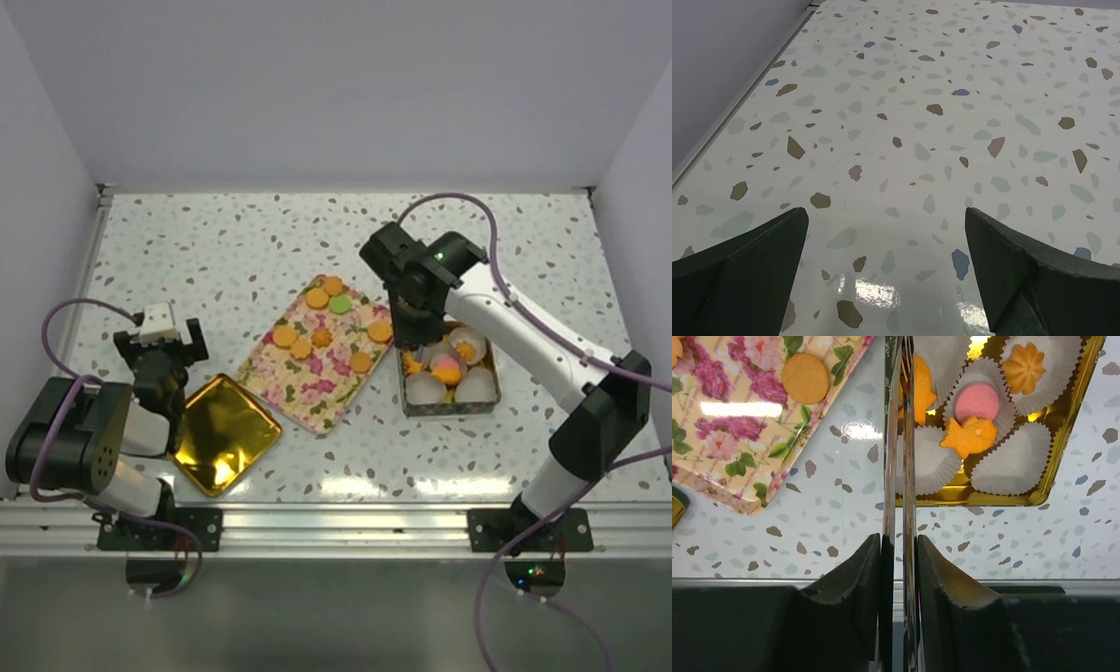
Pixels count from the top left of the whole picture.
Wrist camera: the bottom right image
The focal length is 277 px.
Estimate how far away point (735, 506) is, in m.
0.305
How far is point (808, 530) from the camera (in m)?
0.346
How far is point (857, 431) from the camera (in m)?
0.287
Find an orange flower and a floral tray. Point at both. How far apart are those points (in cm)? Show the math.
Orange flower: pixel (1024, 368), depth ≈ 25.0 cm
Floral tray: pixel (735, 427), depth ≈ 27.0 cm
Offset in the image plane ≈ 28.1 cm
Depth offset = 27.0 - 25.0 = 2.0 cm
Distance = √(offset in the image plane² + depth offset²) = √(28.1² + 2.0²) = 28.2 cm
